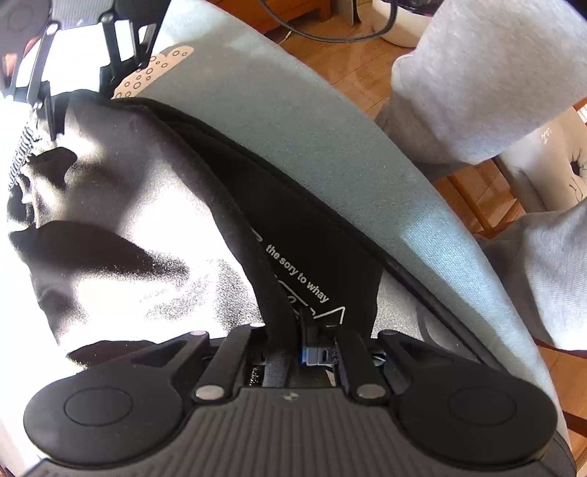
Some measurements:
Which object, the spot at x=235, y=390 or the spot at x=262, y=24, has more distance to the camera? -> I'd go with the spot at x=262, y=24.
Which object, the spot at x=497, y=205 or the spot at x=113, y=436, has more distance to the camera? -> I'd go with the spot at x=497, y=205.
Which object, the spot at x=492, y=176 or the spot at x=389, y=338, has more distance to the camera? -> I'd go with the spot at x=492, y=176.
camera to the spot at x=258, y=414 distance pls
Use cm. -> Maybe 5.1 centimetres.
